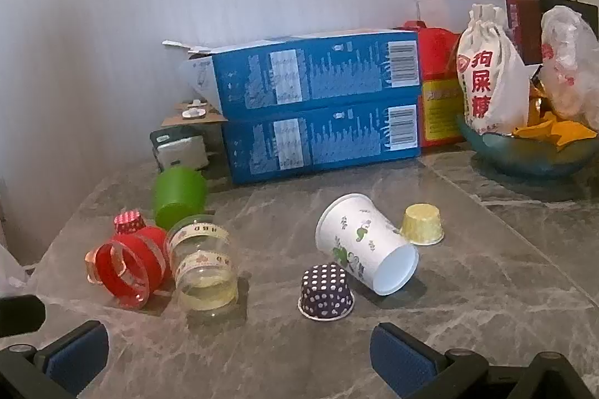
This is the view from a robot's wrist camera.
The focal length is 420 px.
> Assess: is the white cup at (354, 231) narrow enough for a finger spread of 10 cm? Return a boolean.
true
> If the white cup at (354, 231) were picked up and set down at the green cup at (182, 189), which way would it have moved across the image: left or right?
left
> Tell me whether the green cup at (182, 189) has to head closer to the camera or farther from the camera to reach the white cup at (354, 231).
closer
